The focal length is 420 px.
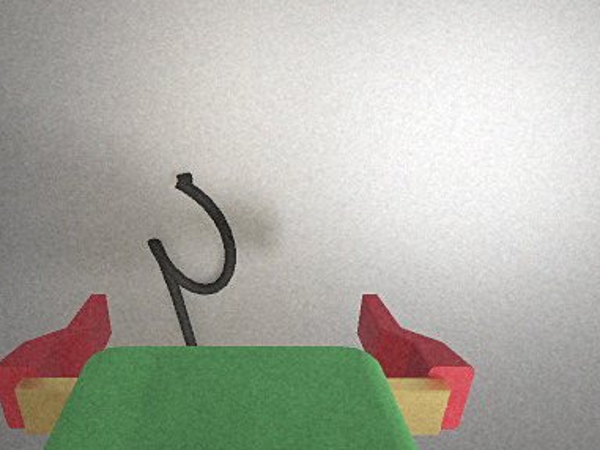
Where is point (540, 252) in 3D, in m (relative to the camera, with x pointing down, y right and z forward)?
(0.016, 0.130, 0.252)

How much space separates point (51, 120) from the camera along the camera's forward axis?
0.20 metres

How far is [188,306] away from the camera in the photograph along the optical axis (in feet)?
0.82

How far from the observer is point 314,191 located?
0.739 ft

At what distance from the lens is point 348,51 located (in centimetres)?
19.8

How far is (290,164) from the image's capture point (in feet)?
0.71

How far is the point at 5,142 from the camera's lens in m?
0.20

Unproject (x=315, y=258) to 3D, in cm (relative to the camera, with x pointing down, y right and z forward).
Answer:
(2.0, 0.8, 24.3)

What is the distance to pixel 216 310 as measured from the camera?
0.832ft

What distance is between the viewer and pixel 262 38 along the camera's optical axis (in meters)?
0.19

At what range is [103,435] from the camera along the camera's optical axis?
84 mm
